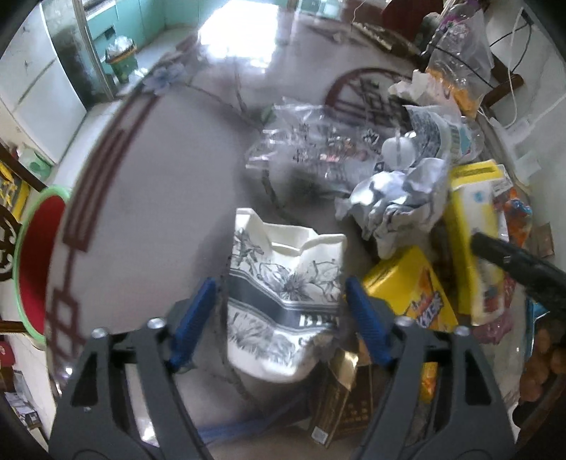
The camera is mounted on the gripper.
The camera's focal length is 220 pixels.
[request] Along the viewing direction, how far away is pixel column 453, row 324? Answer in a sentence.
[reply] Pixel column 453, row 324 lies at roughly 11.5 centimeters from the camera.
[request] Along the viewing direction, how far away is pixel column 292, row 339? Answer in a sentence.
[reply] Pixel column 292, row 339 lies at roughly 9.1 centimeters from the camera.
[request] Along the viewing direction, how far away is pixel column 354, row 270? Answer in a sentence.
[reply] Pixel column 354, row 270 lies at roughly 15.2 centimeters from the camera.
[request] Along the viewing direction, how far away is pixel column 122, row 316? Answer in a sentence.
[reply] Pixel column 122, row 316 lies at roughly 11.4 centimeters from the camera.
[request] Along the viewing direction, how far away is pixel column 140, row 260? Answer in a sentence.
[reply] Pixel column 140, row 260 lies at roughly 13.0 centimeters from the camera.
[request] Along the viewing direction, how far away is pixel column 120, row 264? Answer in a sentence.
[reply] Pixel column 120, row 264 lies at roughly 12.5 centimeters from the camera.
